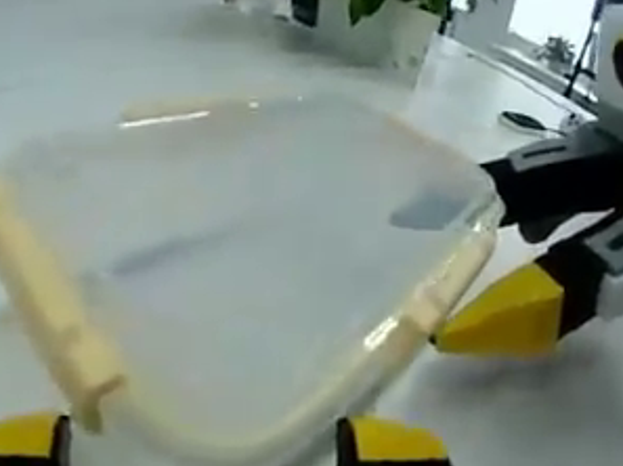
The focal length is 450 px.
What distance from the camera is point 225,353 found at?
0.136m

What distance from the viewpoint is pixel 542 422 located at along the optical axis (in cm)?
17.8

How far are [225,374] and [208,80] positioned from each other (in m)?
0.338

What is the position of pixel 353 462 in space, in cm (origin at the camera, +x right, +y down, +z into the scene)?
(1.2, 5.0, 8.8)

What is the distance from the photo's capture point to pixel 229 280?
16.1cm

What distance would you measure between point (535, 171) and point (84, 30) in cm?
52.7

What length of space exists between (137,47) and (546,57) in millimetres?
4434

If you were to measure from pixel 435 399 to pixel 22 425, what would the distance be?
153 millimetres

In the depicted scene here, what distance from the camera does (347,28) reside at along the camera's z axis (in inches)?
24.75

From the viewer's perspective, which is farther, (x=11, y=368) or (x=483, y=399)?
(x=483, y=399)

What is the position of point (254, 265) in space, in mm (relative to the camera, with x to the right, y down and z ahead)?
(-22, 13, 170)

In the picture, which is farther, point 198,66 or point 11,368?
point 198,66

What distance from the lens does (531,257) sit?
0.992 ft

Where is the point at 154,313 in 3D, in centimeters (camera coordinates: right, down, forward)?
(-5.1, 2.7, 13.9)

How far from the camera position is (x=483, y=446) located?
0.527 feet

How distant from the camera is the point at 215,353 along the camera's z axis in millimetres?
135

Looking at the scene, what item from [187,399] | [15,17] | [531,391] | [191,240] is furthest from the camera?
[15,17]

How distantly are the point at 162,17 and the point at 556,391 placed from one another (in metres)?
0.685

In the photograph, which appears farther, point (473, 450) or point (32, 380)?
point (473, 450)

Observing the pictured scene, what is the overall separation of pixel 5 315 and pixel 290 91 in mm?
358

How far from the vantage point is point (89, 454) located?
0.107m

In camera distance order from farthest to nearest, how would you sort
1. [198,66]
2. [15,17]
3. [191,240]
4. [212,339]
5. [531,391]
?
[15,17], [198,66], [531,391], [191,240], [212,339]

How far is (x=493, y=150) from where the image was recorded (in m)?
0.484
